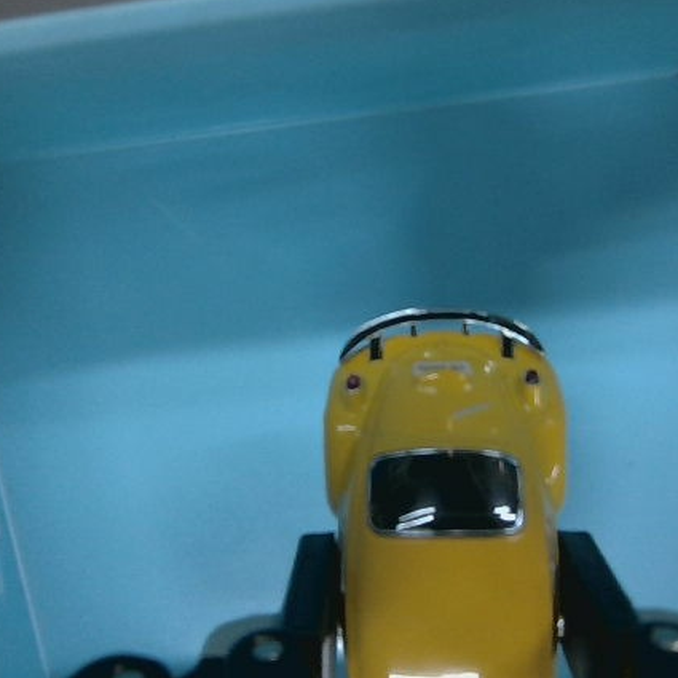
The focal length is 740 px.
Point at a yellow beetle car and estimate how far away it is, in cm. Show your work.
Position in the image: (444, 412)
Endpoints: (329, 500), (562, 500)
Size in pixels = 562 - 329 = 233 px
Real size ≈ 4.5 cm
Distance = focal length · real size / size in pixels = 740 · 4.5 / 233 = 14.3 cm
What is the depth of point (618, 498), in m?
0.20
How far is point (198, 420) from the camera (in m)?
0.21
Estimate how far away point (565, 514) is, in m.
0.21
